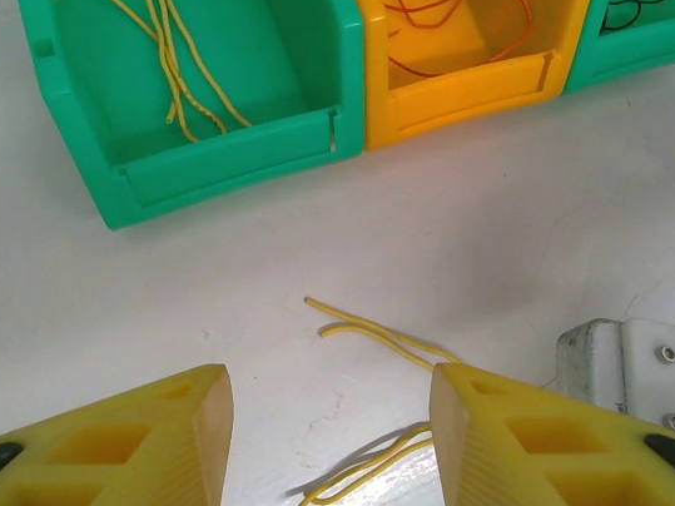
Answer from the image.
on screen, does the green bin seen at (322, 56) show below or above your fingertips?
In the picture, the green bin seen at (322, 56) is above the fingertips.

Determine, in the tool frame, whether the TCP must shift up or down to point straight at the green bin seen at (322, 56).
Move up.

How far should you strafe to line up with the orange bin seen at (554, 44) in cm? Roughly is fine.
That's 12 cm right.

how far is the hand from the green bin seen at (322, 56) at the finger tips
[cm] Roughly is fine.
Close to 16 cm.

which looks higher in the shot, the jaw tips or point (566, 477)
In the shot, the jaw tips appear higher than point (566, 477).

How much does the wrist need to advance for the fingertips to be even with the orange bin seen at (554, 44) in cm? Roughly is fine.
19 cm more.

